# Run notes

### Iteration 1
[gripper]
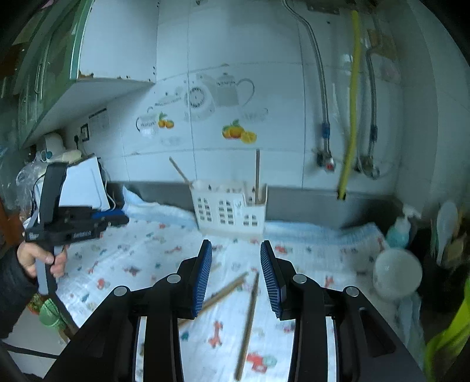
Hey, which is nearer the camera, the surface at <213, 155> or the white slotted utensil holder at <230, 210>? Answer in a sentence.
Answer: Comparing the surface at <213, 155> with the white slotted utensil holder at <230, 210>, the nearer to the camera is the white slotted utensil holder at <230, 210>.

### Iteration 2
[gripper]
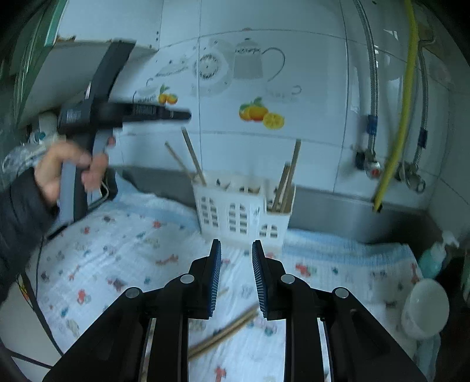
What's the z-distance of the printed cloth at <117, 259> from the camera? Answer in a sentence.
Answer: The distance between the lens and the printed cloth at <117, 259> is 0.336 metres.
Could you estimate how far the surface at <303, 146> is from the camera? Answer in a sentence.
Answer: The depth of the surface at <303, 146> is 0.355 metres.
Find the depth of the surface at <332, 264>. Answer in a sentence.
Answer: The surface at <332, 264> lies at roughly 0.329 metres from the camera.
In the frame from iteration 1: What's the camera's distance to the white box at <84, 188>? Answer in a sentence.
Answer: Measured from the camera, the white box at <84, 188> is 0.525 metres away.
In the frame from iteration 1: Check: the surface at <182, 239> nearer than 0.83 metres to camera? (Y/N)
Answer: Y.
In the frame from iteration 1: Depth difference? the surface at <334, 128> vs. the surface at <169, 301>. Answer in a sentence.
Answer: The extra depth of the surface at <334, 128> over the surface at <169, 301> is 0.341 metres.
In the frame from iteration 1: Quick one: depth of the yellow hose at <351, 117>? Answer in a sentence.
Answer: As far as I can tell, the yellow hose at <351, 117> is 0.344 metres from the camera.
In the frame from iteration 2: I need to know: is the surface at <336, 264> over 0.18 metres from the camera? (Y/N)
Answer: Y.
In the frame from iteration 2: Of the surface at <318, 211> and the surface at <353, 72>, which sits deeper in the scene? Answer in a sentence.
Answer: Between the surface at <353, 72> and the surface at <318, 211>, the one that lies farther from the camera is the surface at <318, 211>.
